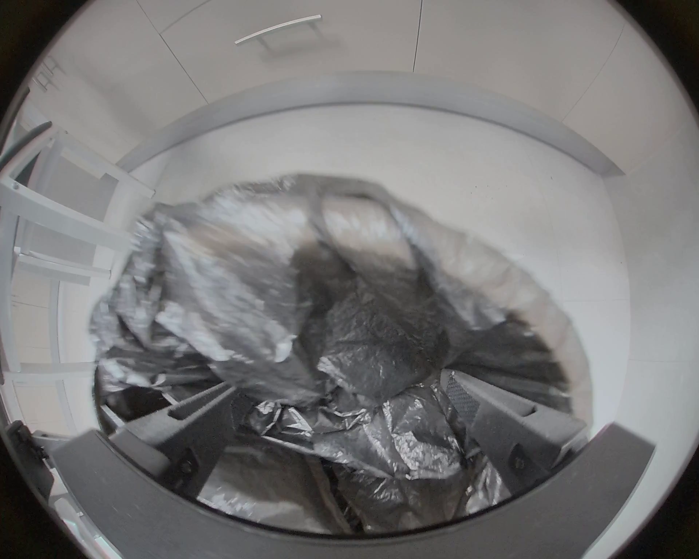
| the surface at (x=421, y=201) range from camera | 30.4 cm |
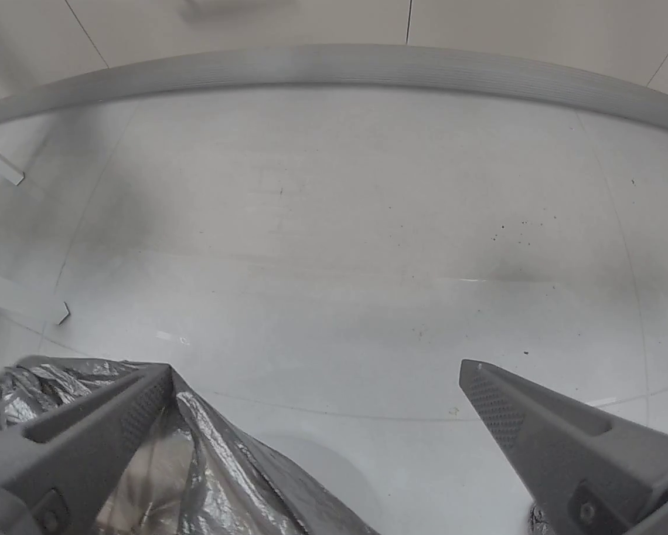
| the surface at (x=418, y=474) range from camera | 27.2 cm |
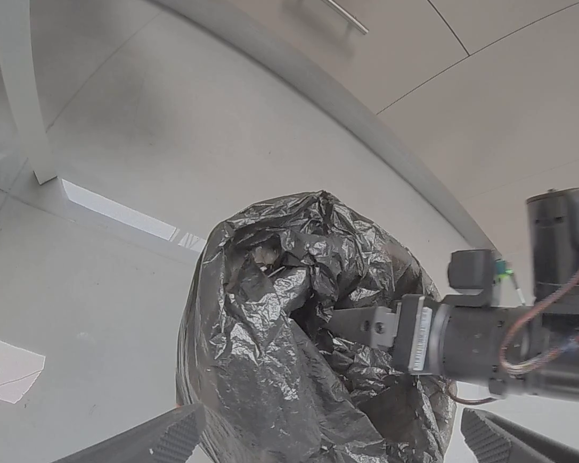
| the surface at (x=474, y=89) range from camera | 44.8 cm |
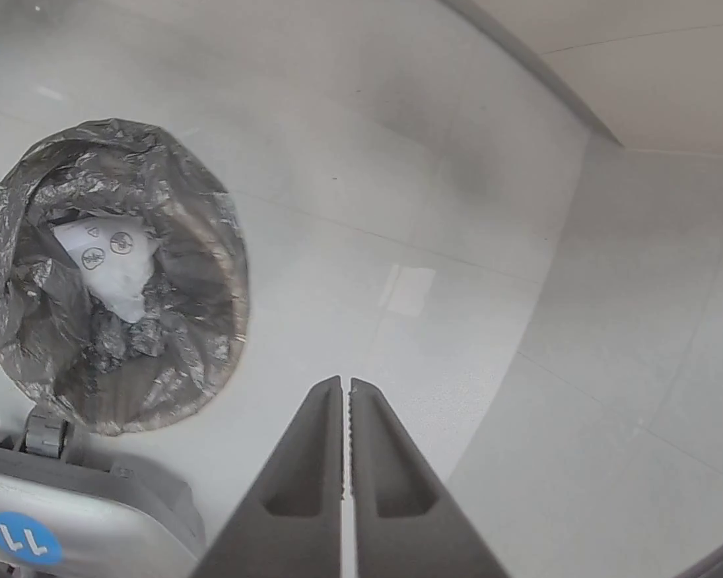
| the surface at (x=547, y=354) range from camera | 83.8 cm |
